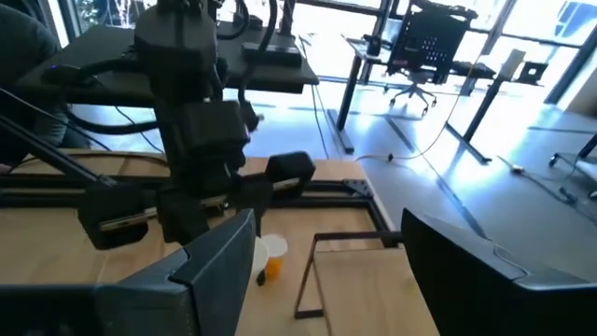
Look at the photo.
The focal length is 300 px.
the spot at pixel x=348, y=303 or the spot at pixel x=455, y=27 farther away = the spot at pixel x=455, y=27
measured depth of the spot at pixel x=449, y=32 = 216 centimetres
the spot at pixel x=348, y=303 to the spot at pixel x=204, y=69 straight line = 28 centimetres
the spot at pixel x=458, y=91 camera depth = 407 centimetres
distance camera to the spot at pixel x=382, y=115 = 337 centimetres
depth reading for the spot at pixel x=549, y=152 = 333 centimetres
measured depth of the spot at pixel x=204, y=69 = 25 centimetres
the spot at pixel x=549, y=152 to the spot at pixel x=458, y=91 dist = 131 centimetres
